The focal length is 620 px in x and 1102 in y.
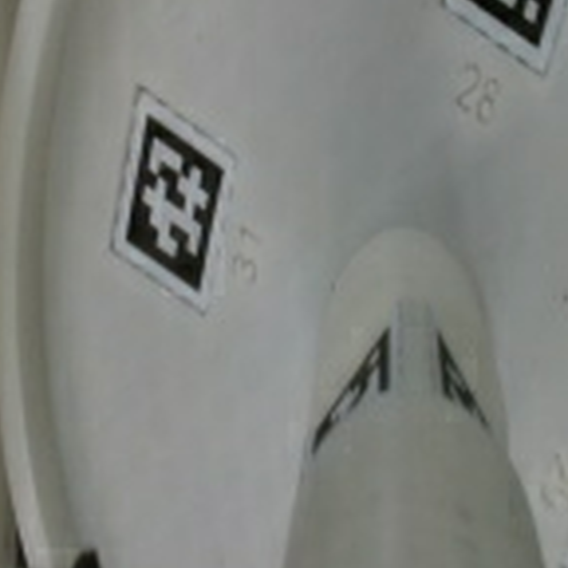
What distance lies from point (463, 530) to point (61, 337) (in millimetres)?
126

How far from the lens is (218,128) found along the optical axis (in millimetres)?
157

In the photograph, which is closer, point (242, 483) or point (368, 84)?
point (368, 84)

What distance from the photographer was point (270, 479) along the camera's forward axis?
172 millimetres

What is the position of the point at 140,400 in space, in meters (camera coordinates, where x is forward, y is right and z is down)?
(0.174, -0.039, 0.018)

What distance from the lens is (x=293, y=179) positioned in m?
0.157

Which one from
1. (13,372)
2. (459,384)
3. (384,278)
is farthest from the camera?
(13,372)

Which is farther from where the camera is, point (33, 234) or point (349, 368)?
point (33, 234)

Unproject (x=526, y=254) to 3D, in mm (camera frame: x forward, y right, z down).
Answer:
(151, 60, -4)

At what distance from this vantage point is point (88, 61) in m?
0.159

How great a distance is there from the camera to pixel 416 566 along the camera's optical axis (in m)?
0.074

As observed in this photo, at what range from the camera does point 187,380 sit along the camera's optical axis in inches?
6.73

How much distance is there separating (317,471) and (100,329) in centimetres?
8.9

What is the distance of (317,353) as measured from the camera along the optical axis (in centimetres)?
16.0

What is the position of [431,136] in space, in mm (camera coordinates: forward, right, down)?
(150, 36, -20)

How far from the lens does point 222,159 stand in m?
0.159

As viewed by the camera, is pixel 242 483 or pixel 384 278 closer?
pixel 384 278

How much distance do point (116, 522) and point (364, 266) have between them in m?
0.084

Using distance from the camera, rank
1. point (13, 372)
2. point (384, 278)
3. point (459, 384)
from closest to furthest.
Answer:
point (459, 384)
point (384, 278)
point (13, 372)

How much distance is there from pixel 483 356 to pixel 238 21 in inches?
2.91

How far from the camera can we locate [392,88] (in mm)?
149

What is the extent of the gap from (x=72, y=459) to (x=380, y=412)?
110 millimetres
